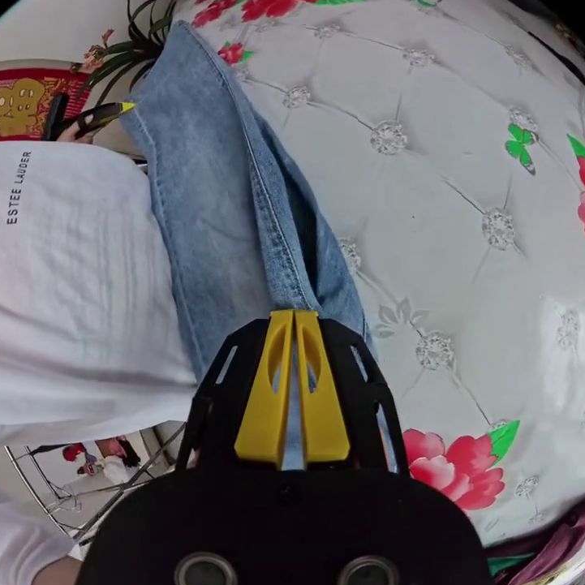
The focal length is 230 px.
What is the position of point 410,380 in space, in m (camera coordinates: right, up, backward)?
(0.150, -0.107, -0.251)

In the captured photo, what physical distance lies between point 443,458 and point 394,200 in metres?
0.352

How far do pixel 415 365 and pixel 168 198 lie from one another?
488 millimetres

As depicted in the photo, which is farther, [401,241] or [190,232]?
[190,232]

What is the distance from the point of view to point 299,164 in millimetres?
289

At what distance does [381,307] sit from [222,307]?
0.762 feet

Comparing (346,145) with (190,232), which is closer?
(346,145)

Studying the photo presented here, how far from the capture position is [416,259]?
240 millimetres

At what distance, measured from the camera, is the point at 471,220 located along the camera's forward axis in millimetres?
206

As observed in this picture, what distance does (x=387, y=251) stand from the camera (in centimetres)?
25.4

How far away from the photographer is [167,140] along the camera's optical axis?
1.235 feet

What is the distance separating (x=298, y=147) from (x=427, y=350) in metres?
0.313

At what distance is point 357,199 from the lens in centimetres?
26.3

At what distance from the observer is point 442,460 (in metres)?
0.228

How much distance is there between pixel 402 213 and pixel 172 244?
0.373 meters

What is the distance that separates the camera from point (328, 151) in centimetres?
27.1

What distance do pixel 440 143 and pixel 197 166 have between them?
0.371 m

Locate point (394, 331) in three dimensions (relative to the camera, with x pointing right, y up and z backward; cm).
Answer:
(12.4, -4.5, -25.7)

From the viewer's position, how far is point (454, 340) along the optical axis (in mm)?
225

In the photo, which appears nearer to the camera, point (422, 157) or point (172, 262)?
point (422, 157)

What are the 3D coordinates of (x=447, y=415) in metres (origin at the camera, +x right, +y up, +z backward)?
(0.205, -0.152, -0.229)
